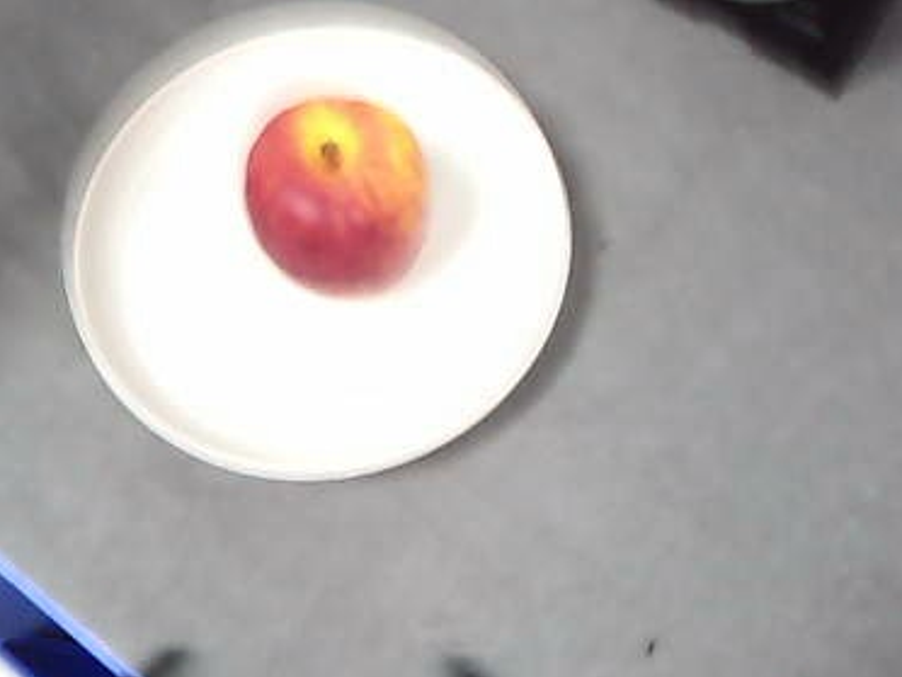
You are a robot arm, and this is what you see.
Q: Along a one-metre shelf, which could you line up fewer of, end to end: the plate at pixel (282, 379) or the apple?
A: the plate
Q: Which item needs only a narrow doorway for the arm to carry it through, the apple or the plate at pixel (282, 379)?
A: the apple
